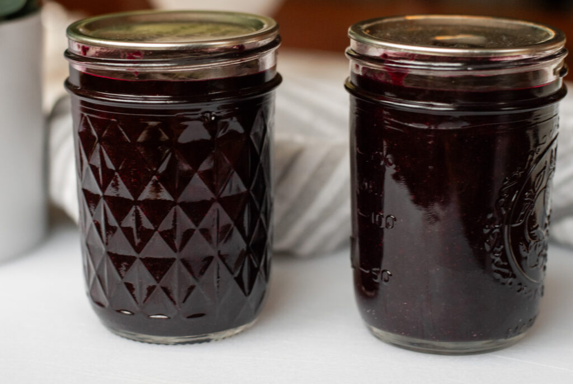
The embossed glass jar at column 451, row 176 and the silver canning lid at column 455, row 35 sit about five centimetres from each other.
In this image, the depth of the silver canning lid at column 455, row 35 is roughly thirty-six centimetres.
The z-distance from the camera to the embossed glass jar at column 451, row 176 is thirty-four centimetres.
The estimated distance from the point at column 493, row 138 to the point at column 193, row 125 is nine centimetres.
